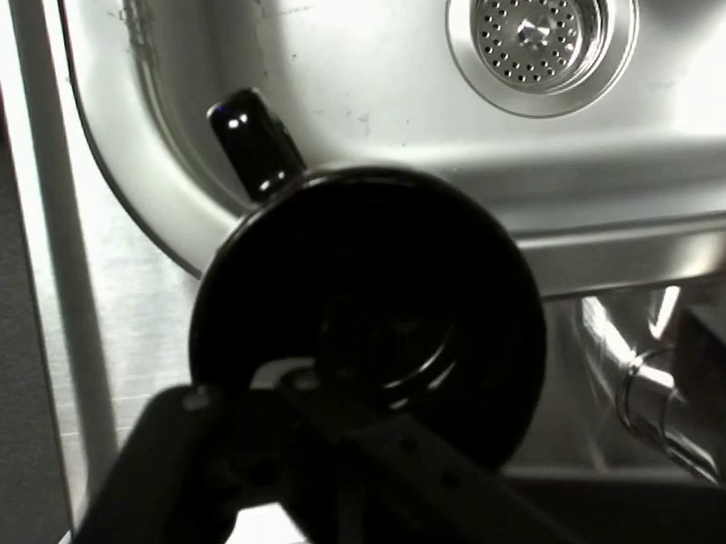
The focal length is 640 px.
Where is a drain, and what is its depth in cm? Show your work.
Position in the image: (541, 14)
Opposite edges: (449, 34), (635, 34)
Span in pixels = 635 - 449 = 186 px
Actual span: about 12.1 cm
Depth = focal length * actual span / span in pixels = 640 * 12.1 / 186 = 41.6 cm
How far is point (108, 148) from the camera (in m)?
0.249
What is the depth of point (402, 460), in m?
0.089
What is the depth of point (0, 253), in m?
1.185
